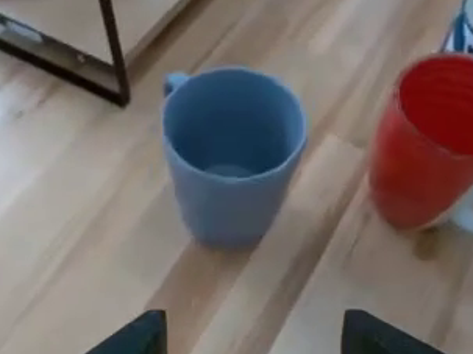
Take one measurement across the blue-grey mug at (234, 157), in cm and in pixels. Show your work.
True span ≈ 12.0 cm
Edge pixels: (234, 67), (234, 247)
Span in pixels = 247 - 67 = 180 px
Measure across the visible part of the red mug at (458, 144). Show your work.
True span ≈ 11.4 cm
Edge pixels: (458, 53), (458, 225)
Span in pixels = 225 - 53 = 172 px
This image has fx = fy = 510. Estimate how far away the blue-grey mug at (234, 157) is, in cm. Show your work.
Distance = focal length × true span / span in pixels = 510 × 12.0 / 180 = 34.0 cm
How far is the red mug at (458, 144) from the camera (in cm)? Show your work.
Distance = focal length × true span / span in pixels = 510 × 11.4 / 172 = 33.8 cm
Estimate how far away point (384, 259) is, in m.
0.370
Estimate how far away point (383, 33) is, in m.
0.488
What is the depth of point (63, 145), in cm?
41.2
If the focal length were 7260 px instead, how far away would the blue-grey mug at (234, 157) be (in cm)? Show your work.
Distance = focal length × true span / span in pixels = 7260 × 12.0 / 180 = 484.0 cm
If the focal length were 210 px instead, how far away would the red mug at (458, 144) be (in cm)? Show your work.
Distance = focal length × true span / span in pixels = 210 × 11.4 / 172 = 13.9 cm
